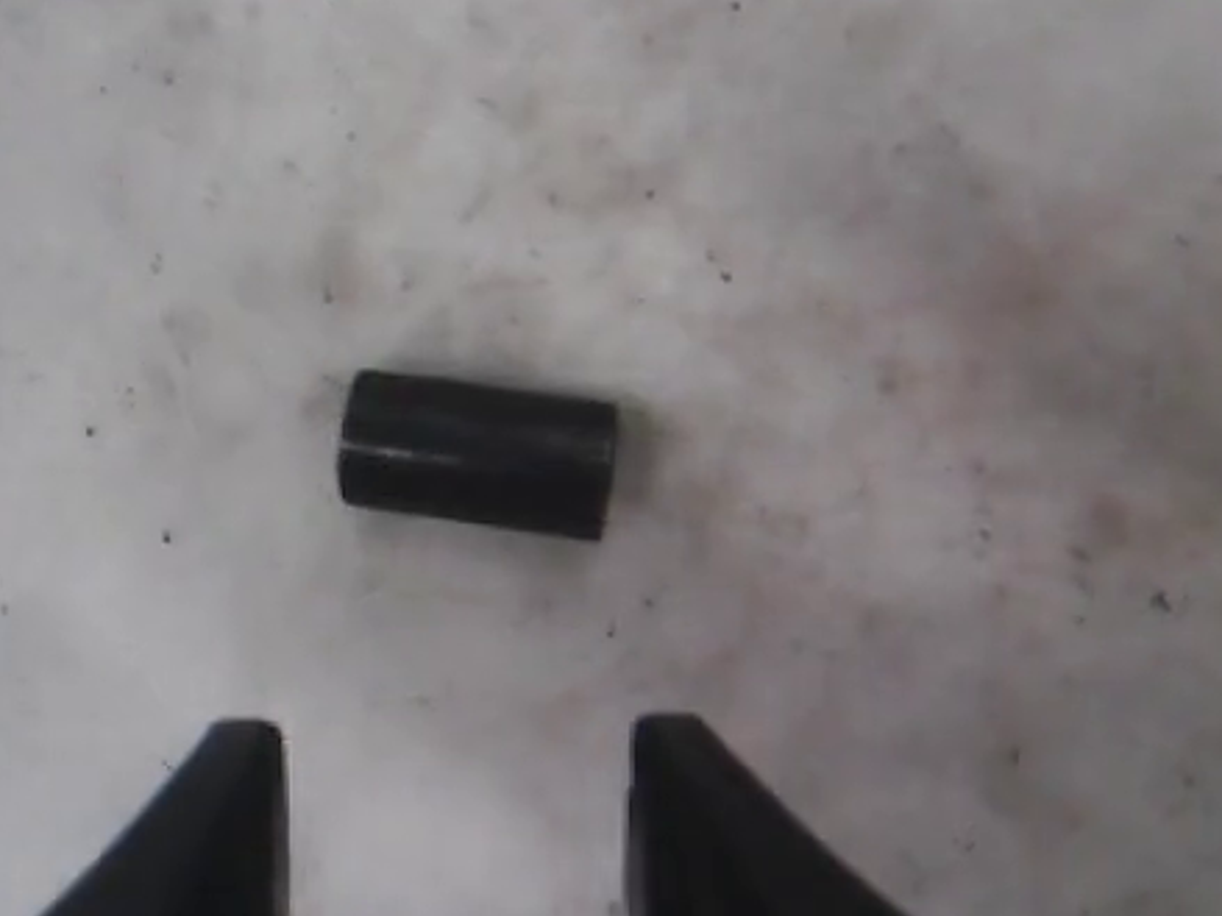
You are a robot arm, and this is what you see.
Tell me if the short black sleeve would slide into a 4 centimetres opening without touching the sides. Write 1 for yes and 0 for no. 1
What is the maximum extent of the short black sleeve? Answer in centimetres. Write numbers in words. Three centimetres
